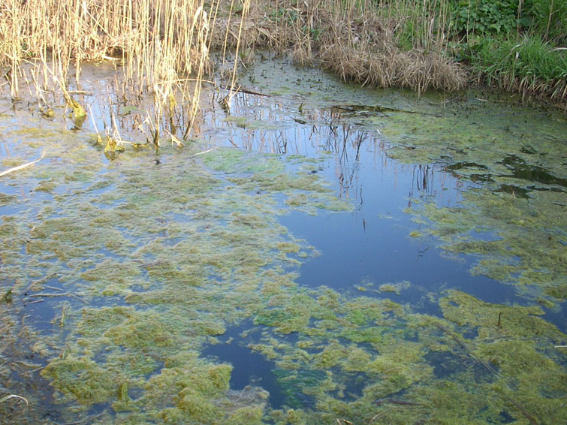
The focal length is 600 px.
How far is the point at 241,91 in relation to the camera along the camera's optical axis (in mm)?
4711

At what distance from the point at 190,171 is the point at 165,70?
0.90 m

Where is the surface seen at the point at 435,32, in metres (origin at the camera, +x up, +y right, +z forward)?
(1.65, 1.39, 5.46)

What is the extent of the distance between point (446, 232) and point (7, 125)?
107 inches

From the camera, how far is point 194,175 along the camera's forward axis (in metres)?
3.20

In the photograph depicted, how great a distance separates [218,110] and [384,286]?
93.9 inches

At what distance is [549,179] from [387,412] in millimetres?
2173

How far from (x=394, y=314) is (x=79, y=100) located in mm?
3025

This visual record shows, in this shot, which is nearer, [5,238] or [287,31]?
[5,238]

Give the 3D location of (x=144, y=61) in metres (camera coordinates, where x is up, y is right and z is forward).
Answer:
(1.00, -0.92, 3.97)

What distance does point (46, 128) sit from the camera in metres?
3.71

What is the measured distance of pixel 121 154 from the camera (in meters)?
3.41

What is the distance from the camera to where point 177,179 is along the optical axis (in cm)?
314

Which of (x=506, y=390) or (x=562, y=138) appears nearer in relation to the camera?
(x=506, y=390)

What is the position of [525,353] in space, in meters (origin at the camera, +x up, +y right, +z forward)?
(-0.47, 0.80, 1.97)

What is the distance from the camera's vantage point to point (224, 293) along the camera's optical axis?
223cm

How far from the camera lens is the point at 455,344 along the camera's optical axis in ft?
6.56

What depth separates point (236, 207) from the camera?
2.88m

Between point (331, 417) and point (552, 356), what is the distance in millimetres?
816

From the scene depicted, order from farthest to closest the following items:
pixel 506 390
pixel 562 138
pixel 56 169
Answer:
pixel 562 138 → pixel 56 169 → pixel 506 390

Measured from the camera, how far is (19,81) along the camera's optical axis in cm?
461

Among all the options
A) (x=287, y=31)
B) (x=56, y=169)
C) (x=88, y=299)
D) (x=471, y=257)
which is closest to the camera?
(x=88, y=299)

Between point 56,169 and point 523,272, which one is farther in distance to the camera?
point 56,169
